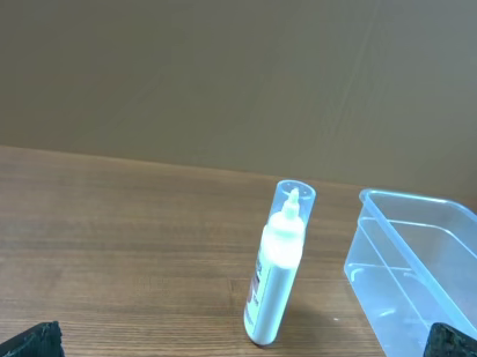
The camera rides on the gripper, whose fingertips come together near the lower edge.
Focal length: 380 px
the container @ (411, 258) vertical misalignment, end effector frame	Down by 9.2 cm.
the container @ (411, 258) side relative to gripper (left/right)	Right.
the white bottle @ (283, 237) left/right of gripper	Right.
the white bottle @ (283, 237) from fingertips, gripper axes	Right by 2.7 cm, down by 6.8 cm and forward by 16.7 cm.
